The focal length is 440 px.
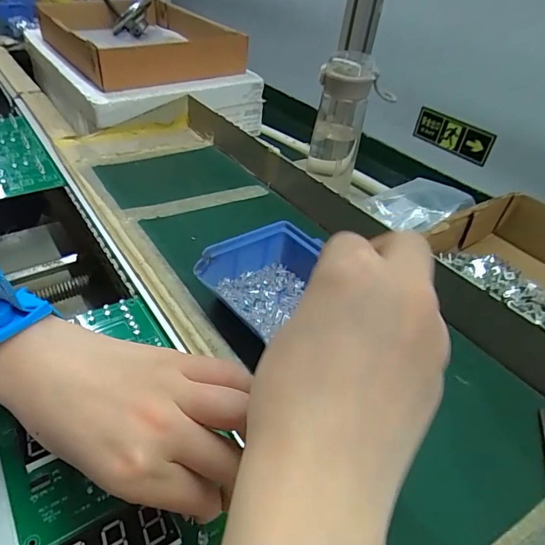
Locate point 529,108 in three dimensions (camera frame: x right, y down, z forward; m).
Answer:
(0.891, -0.576, 1.621)

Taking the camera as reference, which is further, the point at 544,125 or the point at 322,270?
the point at 544,125

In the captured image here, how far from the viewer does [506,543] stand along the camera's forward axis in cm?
24.3

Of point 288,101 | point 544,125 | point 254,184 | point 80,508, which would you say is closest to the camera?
point 80,508

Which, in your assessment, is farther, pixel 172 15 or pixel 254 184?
pixel 172 15

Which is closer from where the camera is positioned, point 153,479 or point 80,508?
point 153,479

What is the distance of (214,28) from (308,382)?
76.6cm

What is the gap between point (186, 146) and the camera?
0.589 meters

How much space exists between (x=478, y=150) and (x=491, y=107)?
20.8 cm

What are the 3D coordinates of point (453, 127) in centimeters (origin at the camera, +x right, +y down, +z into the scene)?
(72.3, -58.9, 184.0)

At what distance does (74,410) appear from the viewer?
191mm

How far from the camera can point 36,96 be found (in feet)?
2.221

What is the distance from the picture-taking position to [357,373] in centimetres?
14.9

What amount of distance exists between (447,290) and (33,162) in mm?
486

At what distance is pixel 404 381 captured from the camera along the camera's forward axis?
0.156 m

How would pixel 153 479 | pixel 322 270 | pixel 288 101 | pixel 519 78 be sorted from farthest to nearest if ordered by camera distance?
pixel 288 101, pixel 519 78, pixel 153 479, pixel 322 270

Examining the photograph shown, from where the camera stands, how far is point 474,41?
1.389 m

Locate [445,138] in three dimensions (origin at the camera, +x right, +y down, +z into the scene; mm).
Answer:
(727, -573, 1931)

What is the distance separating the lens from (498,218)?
23.57 inches

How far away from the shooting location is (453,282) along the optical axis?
0.354 m

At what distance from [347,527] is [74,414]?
12.7 cm

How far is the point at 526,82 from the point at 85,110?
1.485 metres

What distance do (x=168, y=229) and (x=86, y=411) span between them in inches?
10.12
